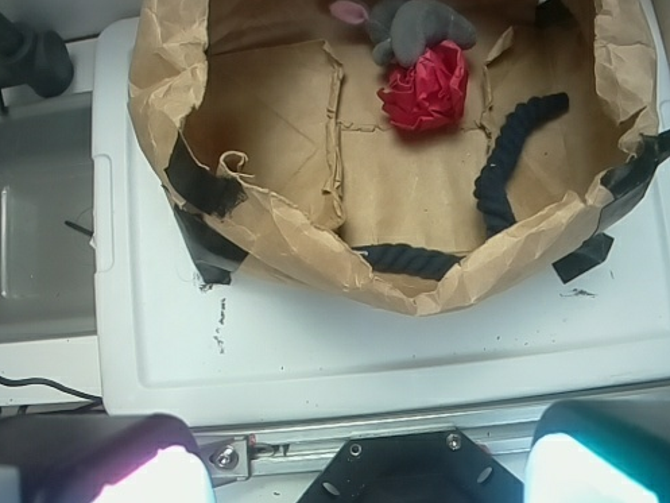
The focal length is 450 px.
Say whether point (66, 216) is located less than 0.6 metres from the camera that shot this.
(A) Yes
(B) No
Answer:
A
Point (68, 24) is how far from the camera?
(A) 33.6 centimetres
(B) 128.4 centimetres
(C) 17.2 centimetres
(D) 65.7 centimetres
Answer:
A
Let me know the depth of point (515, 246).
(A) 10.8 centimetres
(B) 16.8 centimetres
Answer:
B
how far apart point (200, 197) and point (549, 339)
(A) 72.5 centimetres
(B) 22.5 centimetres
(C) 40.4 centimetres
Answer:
B
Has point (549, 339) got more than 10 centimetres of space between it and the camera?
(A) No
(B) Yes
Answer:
B
